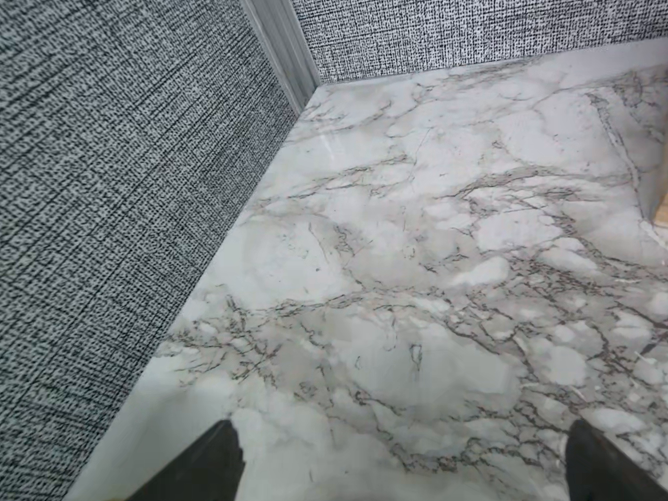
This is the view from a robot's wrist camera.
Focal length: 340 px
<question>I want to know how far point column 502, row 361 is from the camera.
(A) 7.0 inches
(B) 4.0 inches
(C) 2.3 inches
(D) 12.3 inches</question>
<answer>A</answer>
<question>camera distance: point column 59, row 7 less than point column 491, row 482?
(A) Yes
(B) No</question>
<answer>B</answer>
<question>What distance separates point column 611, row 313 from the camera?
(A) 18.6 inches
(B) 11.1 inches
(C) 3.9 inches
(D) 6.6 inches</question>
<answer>D</answer>
